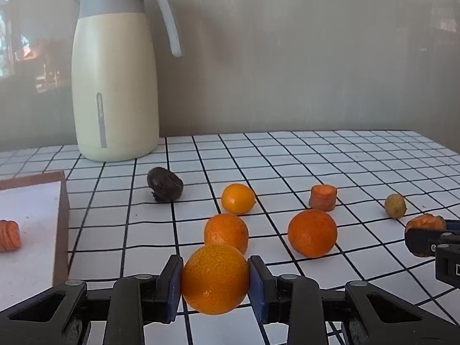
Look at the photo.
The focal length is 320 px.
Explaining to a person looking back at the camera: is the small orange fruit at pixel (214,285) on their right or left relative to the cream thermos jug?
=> left
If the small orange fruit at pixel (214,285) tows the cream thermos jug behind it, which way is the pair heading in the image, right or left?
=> right
